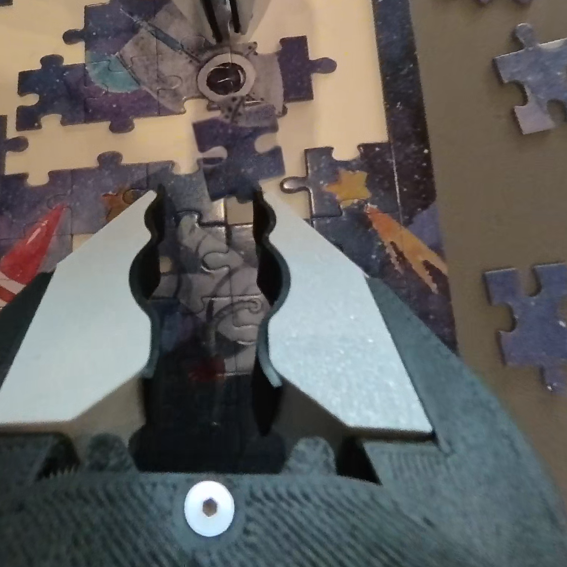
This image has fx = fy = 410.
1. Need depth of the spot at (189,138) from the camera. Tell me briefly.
Measured from the camera, the spot at (189,138) is 15.2 cm away.
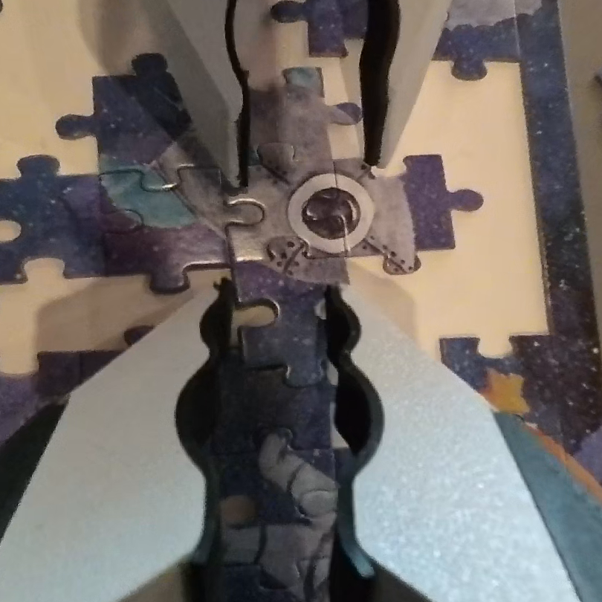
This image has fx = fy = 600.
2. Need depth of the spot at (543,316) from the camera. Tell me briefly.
Measured from the camera, the spot at (543,316) is 16.8 cm away.
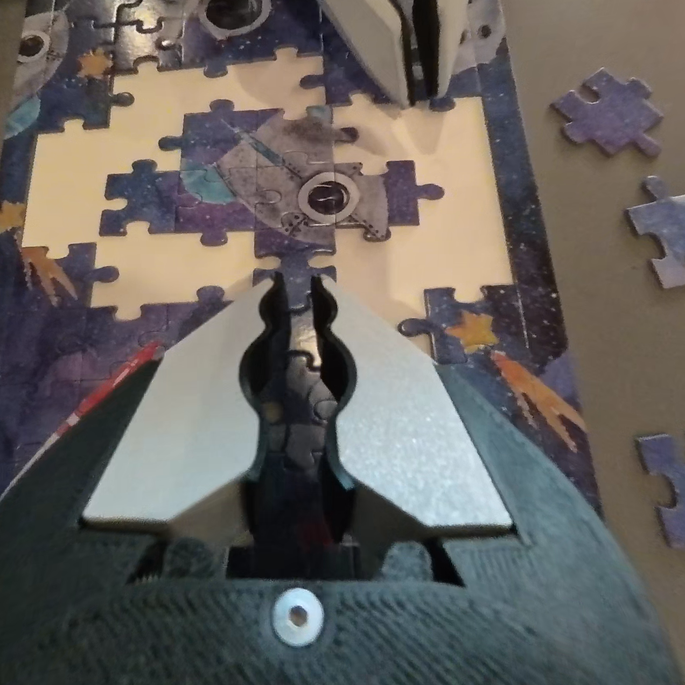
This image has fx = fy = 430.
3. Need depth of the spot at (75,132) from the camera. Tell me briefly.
Measured from the camera, the spot at (75,132) is 17.0 cm away.
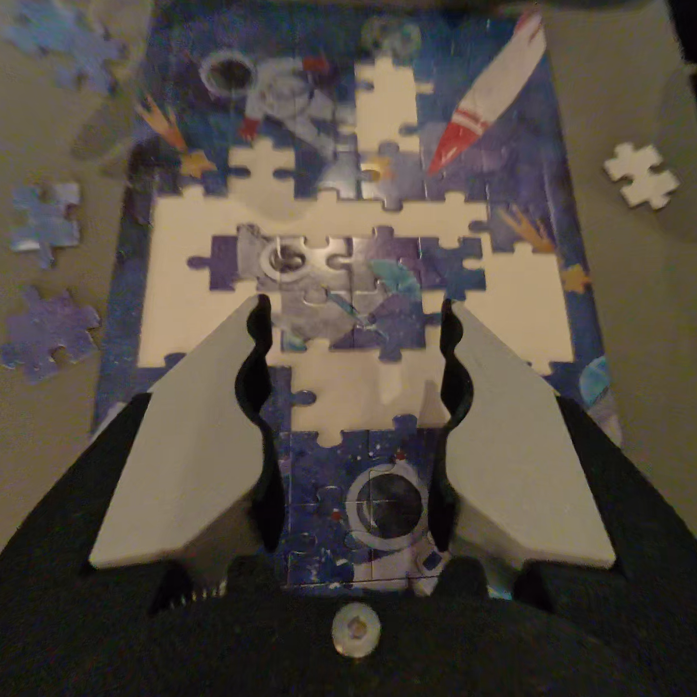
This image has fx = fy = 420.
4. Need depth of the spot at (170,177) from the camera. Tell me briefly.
Measured from the camera, the spot at (170,177) is 19.7 cm away.
